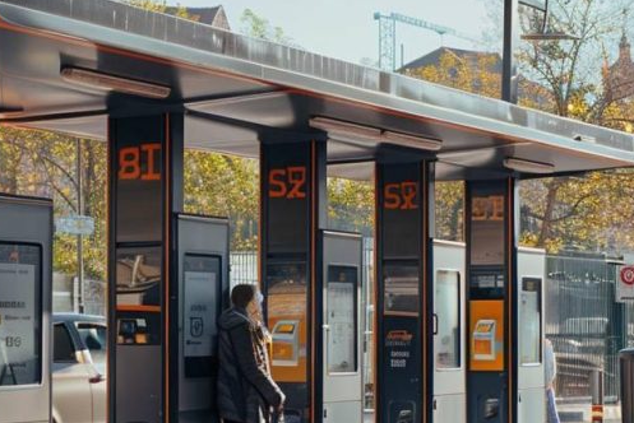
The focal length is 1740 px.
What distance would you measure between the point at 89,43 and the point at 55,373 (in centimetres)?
726

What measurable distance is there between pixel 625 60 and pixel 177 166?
33.5m

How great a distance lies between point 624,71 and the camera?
44740 mm

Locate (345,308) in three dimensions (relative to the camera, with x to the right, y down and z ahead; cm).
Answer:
(24, 83, 1472)

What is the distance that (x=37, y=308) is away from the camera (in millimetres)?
11240

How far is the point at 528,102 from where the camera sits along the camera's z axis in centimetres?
4588

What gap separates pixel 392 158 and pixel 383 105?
113 inches

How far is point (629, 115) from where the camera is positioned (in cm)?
4486

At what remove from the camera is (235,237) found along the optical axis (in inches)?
1826

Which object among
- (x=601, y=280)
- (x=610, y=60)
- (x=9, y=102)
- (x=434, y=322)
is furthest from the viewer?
(x=610, y=60)

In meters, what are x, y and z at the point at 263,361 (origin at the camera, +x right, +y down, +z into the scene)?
(-0.39, 1.10, 12.72)

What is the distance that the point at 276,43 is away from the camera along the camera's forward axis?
39.1 ft

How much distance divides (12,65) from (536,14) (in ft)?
75.5

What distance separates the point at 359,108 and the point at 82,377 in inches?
212

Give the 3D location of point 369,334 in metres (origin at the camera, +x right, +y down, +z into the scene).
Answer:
(0.94, 2.22, 31.27)

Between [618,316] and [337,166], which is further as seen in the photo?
[618,316]

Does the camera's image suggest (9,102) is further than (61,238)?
No

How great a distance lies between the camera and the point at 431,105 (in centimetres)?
1393

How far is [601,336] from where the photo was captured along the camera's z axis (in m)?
30.3

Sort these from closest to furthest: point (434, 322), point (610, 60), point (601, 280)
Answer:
point (434, 322), point (601, 280), point (610, 60)

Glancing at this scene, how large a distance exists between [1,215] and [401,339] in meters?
5.89

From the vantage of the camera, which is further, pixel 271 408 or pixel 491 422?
pixel 491 422

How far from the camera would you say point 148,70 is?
1125cm
